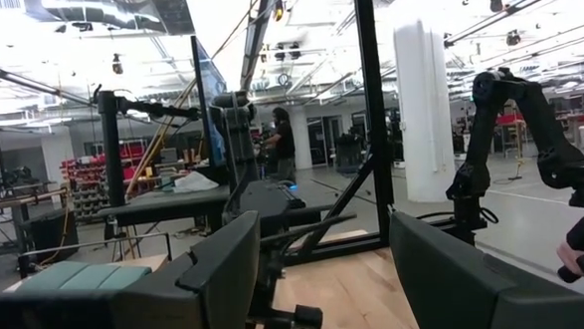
- From where this photo was taken, how far away is the point at (408,318)?
A) 161 centimeters
B) 89 centimeters
C) 49 centimeters
- C
- Tell me the distance from the viewpoint to the point at (441,261).
A) 3 centimeters
B) 5 centimeters
C) 2 centimeters
D) 7 centimeters
- D
- How far apart, point to point, are the point at (441,261) and the point at (243,307)?
A) 5 centimeters
B) 7 centimeters
C) 16 centimeters
D) 11 centimeters
- A
